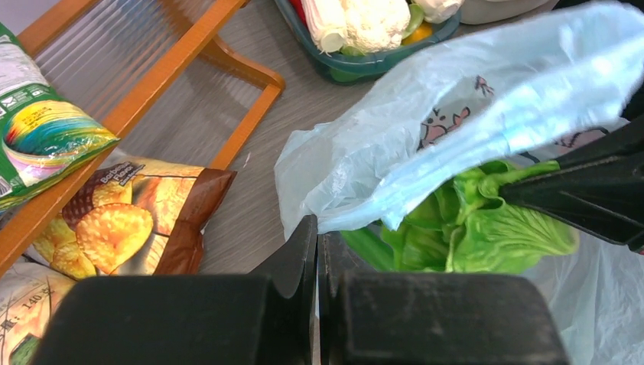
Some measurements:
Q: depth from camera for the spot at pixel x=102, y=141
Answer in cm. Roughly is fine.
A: 26
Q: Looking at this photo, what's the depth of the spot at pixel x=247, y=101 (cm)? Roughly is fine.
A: 48
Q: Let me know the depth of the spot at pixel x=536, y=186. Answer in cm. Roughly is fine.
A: 22
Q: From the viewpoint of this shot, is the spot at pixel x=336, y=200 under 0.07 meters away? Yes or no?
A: no
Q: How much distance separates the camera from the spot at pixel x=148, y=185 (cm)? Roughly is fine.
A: 33
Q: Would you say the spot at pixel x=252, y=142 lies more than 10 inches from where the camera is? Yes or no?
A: yes
